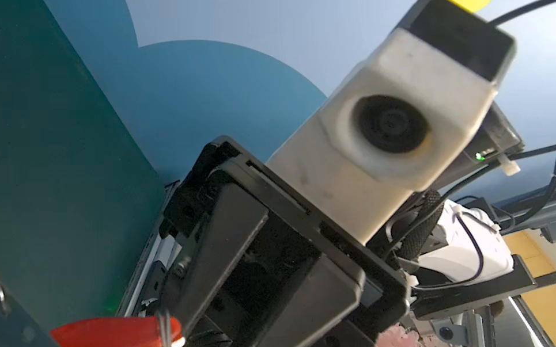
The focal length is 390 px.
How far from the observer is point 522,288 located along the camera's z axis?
0.478 meters

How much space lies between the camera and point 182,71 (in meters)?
0.652

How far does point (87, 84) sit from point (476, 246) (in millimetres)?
537

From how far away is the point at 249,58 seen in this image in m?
0.654

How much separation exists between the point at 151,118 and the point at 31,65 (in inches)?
9.96

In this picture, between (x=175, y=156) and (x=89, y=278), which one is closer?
(x=89, y=278)

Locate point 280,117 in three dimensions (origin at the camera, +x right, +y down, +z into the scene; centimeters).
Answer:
(-0.2, -9.1, 70.7)

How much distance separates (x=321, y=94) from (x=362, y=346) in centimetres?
55.5

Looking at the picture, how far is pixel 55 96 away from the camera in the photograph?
0.480m

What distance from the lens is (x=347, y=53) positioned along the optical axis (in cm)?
66.5

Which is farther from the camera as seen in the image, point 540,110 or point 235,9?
point 540,110

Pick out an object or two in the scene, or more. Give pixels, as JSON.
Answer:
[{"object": "keyring", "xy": [118, 339]}]

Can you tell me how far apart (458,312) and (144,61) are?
1.783 feet

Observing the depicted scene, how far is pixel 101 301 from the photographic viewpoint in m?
0.442

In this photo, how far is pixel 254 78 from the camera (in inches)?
26.39

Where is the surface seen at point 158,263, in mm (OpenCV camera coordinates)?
(-182, 130, 564)

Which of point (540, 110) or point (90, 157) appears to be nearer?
point (90, 157)

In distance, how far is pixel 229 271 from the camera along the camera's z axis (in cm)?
16.3
